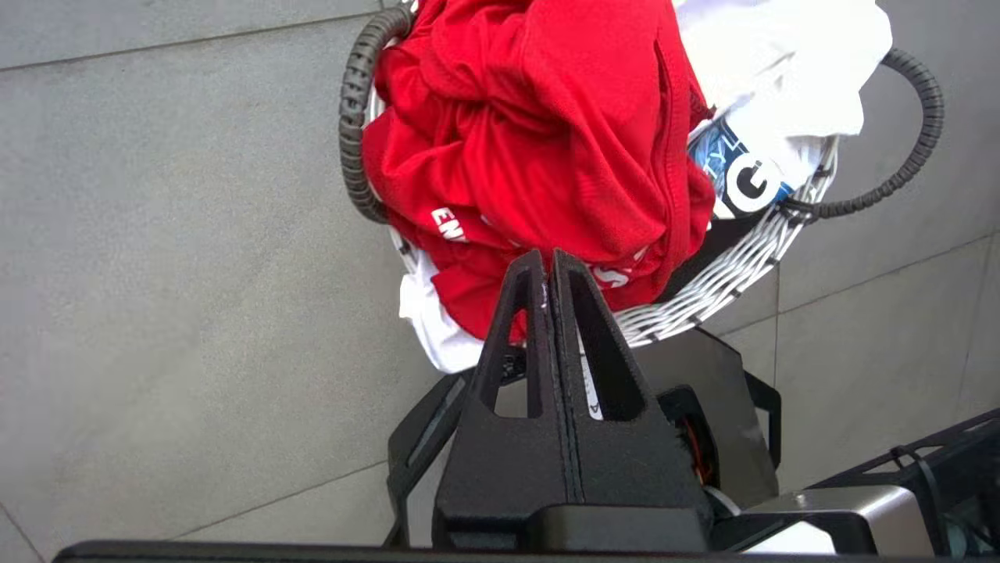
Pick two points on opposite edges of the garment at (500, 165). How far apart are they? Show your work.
Real size ≈ 16.9 cm
Endpoints: (368, 175), (684, 152)
Size in the image = √((684 − 368)² + (175 − 152)²) = 317 px
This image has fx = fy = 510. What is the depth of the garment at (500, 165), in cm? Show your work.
Distance = focal length × real size ÷ size in the image = 510 × 16.9 ÷ 317 = 27.2 cm
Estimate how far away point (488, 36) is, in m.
0.25
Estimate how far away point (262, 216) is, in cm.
60.4
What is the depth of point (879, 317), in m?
1.03
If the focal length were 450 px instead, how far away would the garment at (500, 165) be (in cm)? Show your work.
Distance = focal length × real size ÷ size in the image = 450 × 16.9 ÷ 317 = 24.0 cm
